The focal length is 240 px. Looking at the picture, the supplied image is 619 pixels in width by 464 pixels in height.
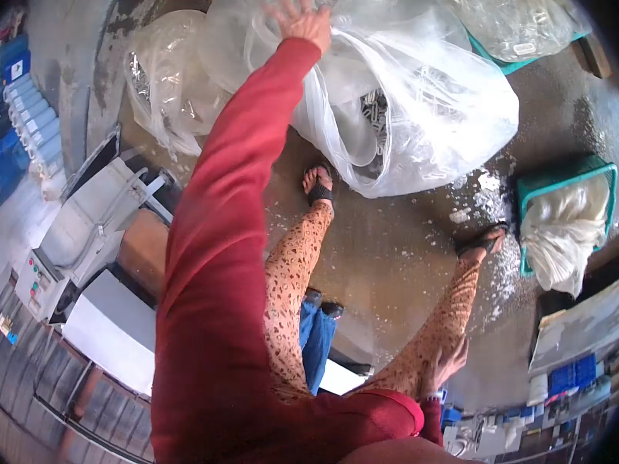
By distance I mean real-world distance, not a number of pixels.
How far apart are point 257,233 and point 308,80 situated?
38.2 cm

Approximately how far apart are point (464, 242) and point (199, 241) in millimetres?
867

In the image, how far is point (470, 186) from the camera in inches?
23.47

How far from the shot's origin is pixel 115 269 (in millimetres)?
994

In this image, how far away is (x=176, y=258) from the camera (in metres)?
0.149

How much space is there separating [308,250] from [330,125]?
29.7cm

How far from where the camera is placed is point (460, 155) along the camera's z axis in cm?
48.6

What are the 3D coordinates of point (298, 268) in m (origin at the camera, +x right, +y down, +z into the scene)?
(-0.024, 0.078, 0.509)

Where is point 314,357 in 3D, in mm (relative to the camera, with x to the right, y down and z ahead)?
(32, 613, 1052)

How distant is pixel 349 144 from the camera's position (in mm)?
582

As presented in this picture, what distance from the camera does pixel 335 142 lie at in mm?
494

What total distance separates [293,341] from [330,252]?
1.947ft

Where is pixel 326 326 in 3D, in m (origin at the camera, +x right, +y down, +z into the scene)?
(0.098, 0.516, 1.231)

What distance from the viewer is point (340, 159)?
510mm

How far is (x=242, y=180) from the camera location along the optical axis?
0.196 metres

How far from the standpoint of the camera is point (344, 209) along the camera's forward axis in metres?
0.830
